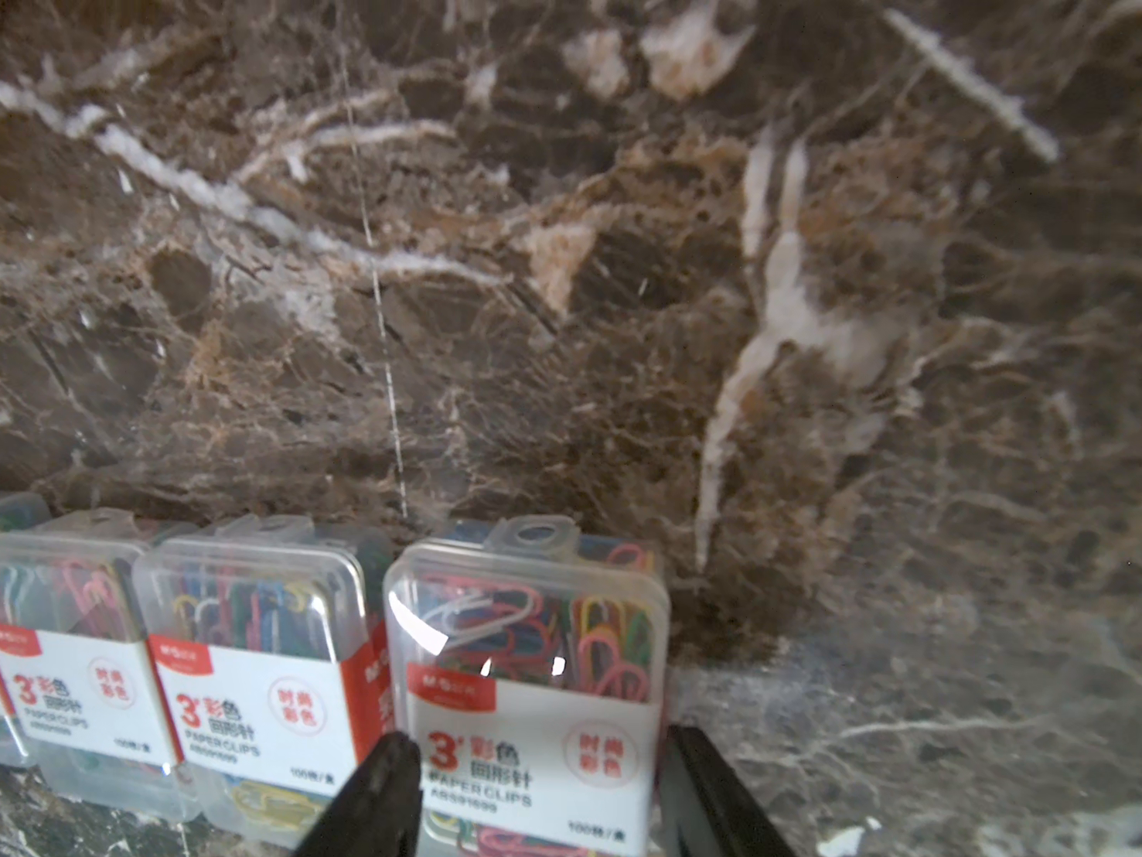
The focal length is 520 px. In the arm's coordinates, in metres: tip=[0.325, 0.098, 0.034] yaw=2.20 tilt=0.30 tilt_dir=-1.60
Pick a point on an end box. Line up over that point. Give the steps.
End box: at (528, 682)
Spot straight below the gripper: (543, 757)
Gap right in the image ≈ -0.003 m
Gap up in the image ≈ 0.015 m
Image right, in the arm's axes = (cos(yaw), sin(yaw)) = (cos(2.20), sin(2.20)) = (-0.589, 0.808)
Image up, in the arm's axes = (-sin(yaw), cos(yaw)) = (-0.808, -0.589)
Move = gap right * image right + gap up * image up = -0.003 * (-0.589, 0.808) + 0.015 * (-0.808, -0.589) = (-0.010, -0.011) m
Target = tip + move = (0.325, 0.098) + (-0.010, -0.011) = (0.315, 0.087) m
Distance to move = sqrt((-0.010)^2 + (-0.011)^2) = 0.015 m
Lined up to begin with (within 0.02 m)? 0.015 < 0.02, so yes
